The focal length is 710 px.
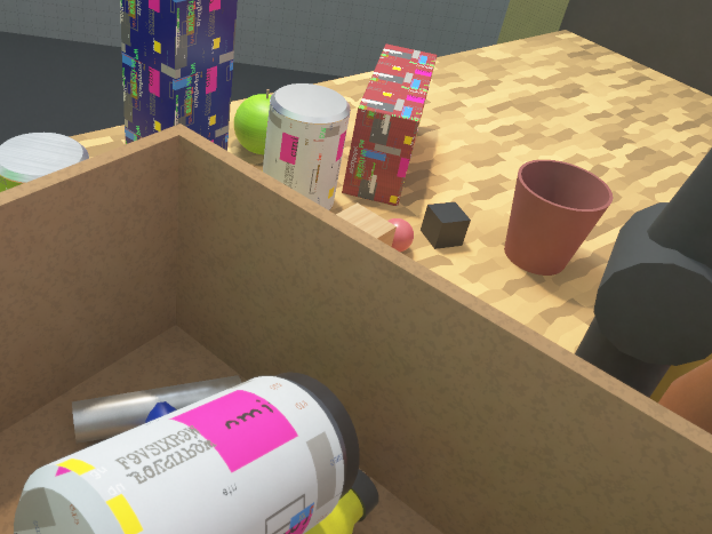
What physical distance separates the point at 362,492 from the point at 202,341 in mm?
185

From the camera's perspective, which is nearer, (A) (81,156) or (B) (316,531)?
(B) (316,531)

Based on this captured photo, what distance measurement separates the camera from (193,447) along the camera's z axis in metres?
0.277

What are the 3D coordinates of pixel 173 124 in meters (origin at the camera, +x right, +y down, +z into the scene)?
(-0.163, -0.128, 0.622)

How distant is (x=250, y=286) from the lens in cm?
46.0

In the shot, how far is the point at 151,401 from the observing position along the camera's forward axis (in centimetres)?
44.9

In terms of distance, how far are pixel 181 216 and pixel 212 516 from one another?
0.842ft

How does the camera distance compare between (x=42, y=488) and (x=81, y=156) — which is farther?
(x=81, y=156)

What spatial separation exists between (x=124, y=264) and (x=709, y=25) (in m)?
0.974

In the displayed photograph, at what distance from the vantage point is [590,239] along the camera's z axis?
743 millimetres

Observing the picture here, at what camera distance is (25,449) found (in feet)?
1.423

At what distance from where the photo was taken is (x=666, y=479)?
33.0 cm

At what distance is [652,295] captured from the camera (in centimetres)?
40.5

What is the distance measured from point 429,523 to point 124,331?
24.4cm

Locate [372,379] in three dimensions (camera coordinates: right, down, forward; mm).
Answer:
(9, 67, 425)

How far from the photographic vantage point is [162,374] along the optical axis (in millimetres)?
502

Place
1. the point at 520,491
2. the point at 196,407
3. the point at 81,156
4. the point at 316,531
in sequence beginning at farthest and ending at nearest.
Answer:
the point at 81,156 → the point at 520,491 → the point at 316,531 → the point at 196,407

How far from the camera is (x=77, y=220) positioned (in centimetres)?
40.4

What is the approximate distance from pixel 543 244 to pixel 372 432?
0.287m

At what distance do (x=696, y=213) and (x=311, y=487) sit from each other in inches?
9.69

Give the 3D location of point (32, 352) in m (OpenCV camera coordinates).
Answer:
(-0.202, 0.054, 0.428)

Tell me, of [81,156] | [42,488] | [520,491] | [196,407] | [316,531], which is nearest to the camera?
[42,488]
